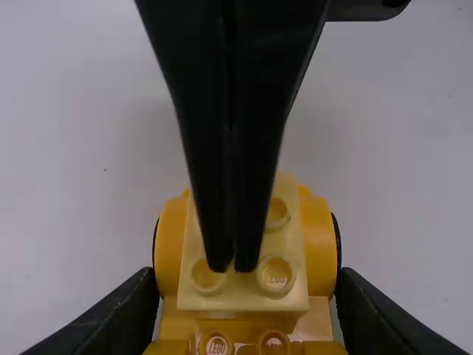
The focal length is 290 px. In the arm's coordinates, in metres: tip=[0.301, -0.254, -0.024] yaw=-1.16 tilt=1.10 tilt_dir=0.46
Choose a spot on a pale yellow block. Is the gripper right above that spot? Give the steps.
Pale yellow block: at (241, 297)
Spot straight below the gripper: (244, 285)
Gap right in the picture ≈ 0.000 m
Gap up in the picture ≈ -0.010 m
Picture right, in the arm's axes = (cos(yaw), sin(yaw)) = (cos(-1.16), sin(-1.16)) = (0.399, -0.917)
Picture up, in the arm's axes = (-sin(yaw), cos(yaw)) = (0.917, 0.399)
Move = gap right · picture right + gap up · picture up = 0.000 · (0.399, -0.917) + (-0.010) · (0.917, 0.399) = (-0.009, -0.004) m
Goal = tip + move = (0.301, -0.254) + (-0.009, -0.004) = (0.292, -0.258) m
Length of the move = √((-0.009)² + (-0.004)²) = 0.010 m
Lined up (within 0.02 m)? 0.010 < 0.02, so yes
